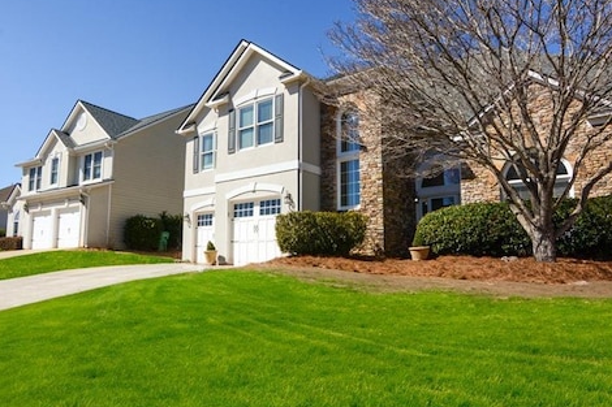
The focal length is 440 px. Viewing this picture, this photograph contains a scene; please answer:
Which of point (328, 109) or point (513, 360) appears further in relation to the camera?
point (328, 109)

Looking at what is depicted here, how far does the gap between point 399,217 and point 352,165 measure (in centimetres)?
256

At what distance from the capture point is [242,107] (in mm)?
18277

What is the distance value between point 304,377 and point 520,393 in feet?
6.01

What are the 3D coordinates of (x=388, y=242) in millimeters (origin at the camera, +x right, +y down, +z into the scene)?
(2852, 1358, 15329)

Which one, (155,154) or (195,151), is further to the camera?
(155,154)

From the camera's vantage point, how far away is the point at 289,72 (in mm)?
16855

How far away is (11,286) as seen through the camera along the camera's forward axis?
493 inches

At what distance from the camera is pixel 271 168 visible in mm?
16603

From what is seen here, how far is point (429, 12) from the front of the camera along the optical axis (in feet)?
34.4

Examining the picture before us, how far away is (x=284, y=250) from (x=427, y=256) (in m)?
4.51

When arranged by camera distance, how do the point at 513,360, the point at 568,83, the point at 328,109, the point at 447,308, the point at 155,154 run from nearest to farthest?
the point at 513,360 < the point at 447,308 < the point at 568,83 < the point at 328,109 < the point at 155,154

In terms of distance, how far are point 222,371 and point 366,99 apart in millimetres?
11094

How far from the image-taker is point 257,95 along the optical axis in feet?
58.3

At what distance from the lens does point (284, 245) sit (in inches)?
560

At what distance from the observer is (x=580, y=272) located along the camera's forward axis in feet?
33.7

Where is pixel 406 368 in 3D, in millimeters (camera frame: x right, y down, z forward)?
(969, 1594, 4233)

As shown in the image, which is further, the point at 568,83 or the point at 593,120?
the point at 593,120

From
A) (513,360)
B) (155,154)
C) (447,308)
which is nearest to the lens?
(513,360)

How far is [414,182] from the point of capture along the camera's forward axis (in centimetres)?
1748

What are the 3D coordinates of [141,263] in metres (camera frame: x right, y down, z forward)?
(-7.32, 2.66, 19.25)

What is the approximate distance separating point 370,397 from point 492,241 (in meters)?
10.6

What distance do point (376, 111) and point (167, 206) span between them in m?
17.9
